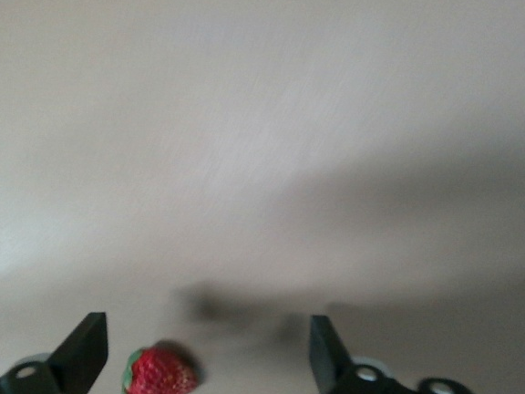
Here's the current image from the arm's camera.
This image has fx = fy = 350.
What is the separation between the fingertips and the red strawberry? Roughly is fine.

6 cm

